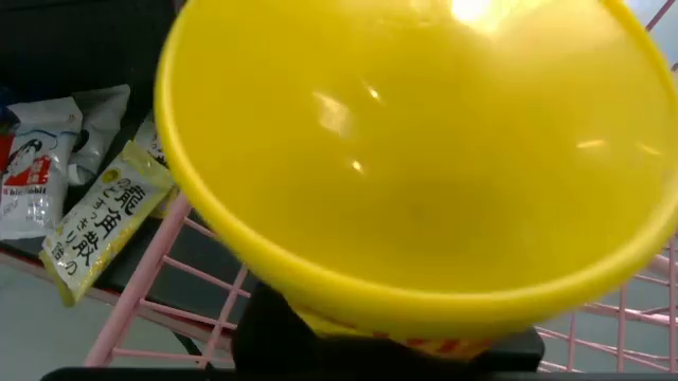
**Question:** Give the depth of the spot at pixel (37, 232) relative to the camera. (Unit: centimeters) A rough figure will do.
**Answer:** 49 cm

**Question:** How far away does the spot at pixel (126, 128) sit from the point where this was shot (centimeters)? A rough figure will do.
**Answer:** 56 cm

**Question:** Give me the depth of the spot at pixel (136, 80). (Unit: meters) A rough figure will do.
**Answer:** 0.55 m

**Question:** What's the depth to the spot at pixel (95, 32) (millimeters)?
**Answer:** 476 mm

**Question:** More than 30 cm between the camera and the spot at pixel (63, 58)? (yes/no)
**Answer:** yes

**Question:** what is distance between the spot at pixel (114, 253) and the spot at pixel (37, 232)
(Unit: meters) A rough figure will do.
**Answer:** 0.16 m

